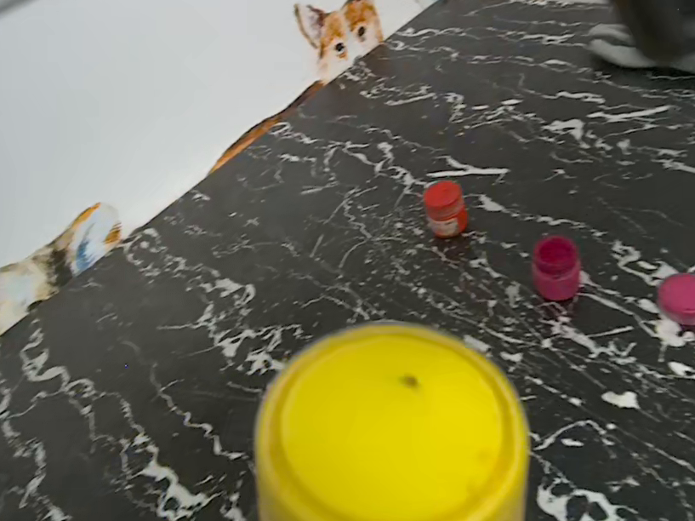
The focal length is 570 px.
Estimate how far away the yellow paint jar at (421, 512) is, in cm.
6.1
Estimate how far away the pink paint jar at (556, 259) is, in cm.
39.2
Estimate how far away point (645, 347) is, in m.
0.370
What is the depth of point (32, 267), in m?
0.605
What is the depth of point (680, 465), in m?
0.313
